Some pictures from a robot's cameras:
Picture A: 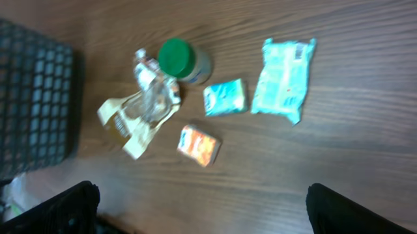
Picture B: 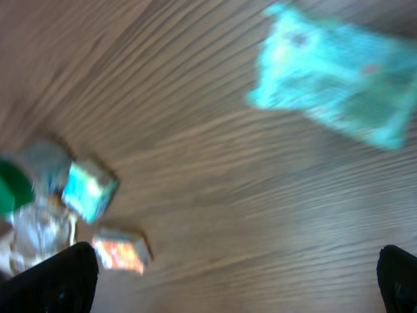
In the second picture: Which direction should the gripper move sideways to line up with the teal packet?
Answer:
Right.
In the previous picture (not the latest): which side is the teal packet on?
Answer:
Right.
